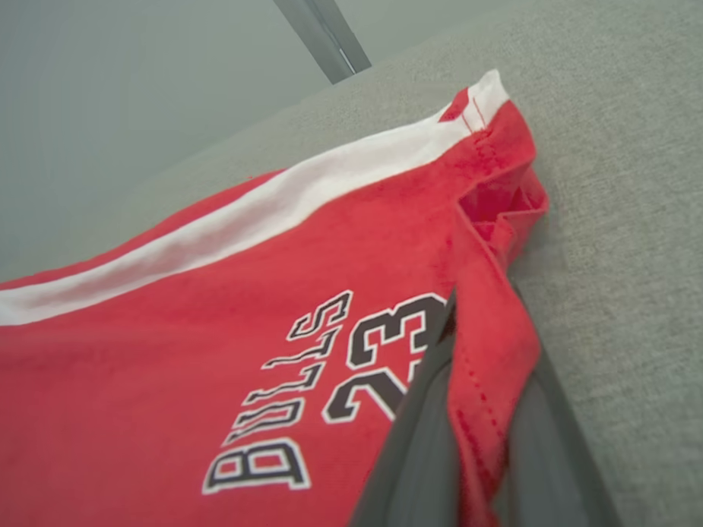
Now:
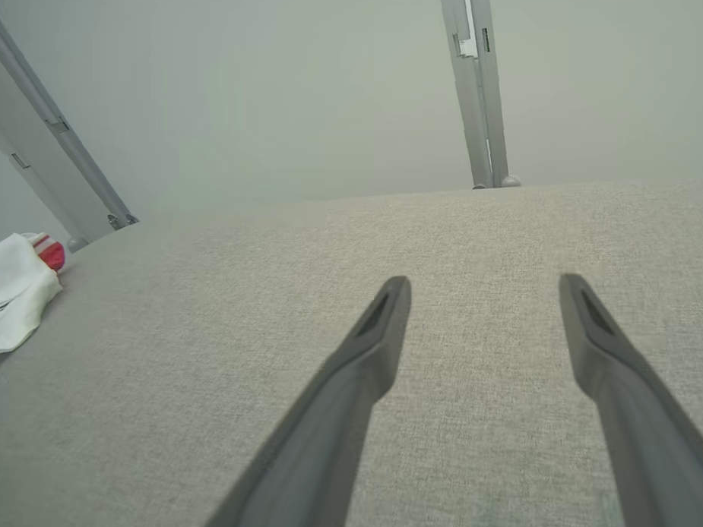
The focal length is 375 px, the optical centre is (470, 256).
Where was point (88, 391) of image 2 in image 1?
out of view
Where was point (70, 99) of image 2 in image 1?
out of view
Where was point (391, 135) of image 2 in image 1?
[221, 73]
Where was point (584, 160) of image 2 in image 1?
[453, 23]
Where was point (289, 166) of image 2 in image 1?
[132, 156]
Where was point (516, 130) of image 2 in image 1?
[359, 12]
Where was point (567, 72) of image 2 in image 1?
out of view
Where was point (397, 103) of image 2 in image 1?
[205, 30]
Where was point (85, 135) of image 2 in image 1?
out of view
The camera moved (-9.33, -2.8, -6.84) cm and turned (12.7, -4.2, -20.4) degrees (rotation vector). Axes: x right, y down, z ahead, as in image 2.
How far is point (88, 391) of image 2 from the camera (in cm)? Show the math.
In image 1: out of view, so can't triangulate
Depth ≈ 25.4 cm
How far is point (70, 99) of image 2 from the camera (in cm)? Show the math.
In image 1: out of view, so can't triangulate
Depth ≈ 82.0 cm
